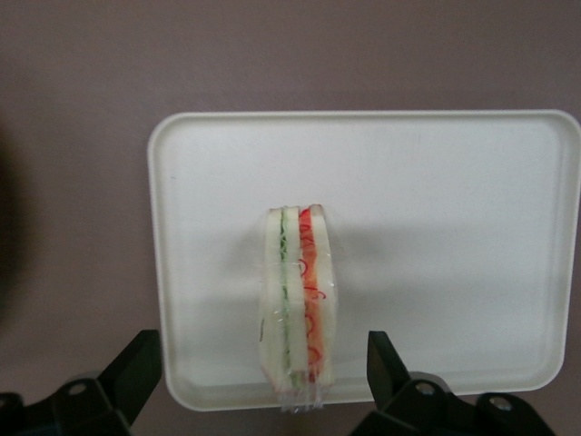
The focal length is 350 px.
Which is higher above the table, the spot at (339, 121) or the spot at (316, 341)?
The spot at (316, 341).
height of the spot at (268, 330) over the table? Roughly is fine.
0.08 m.
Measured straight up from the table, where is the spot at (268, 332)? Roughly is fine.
0.08 m.
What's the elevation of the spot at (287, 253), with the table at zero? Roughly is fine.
0.04 m.
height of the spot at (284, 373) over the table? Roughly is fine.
0.10 m.
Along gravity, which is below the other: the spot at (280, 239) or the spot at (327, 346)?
The spot at (280, 239).
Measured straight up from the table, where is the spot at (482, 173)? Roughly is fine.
0.00 m.
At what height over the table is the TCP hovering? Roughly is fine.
0.16 m.
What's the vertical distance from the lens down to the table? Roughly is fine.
0.31 m.
